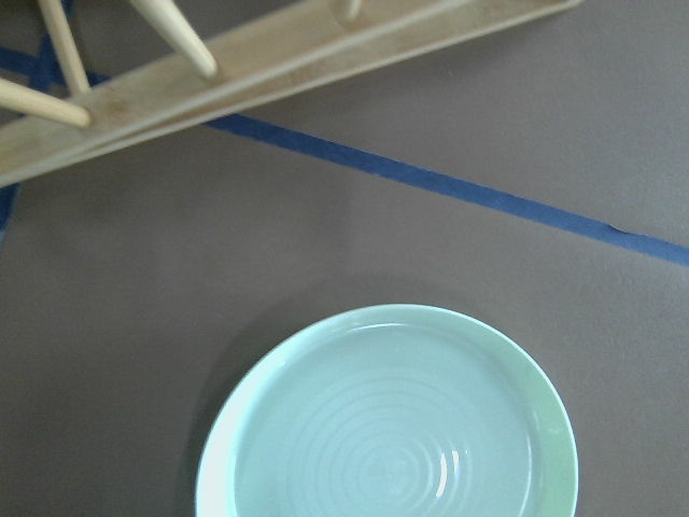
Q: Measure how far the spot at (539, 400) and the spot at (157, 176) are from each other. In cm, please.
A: 22.4
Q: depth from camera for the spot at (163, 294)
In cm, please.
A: 24.9
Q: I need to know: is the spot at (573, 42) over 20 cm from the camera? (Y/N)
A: Y
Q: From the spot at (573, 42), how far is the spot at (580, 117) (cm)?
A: 3.9
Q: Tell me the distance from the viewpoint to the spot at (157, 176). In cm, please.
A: 24.6
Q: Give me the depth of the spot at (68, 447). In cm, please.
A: 24.8
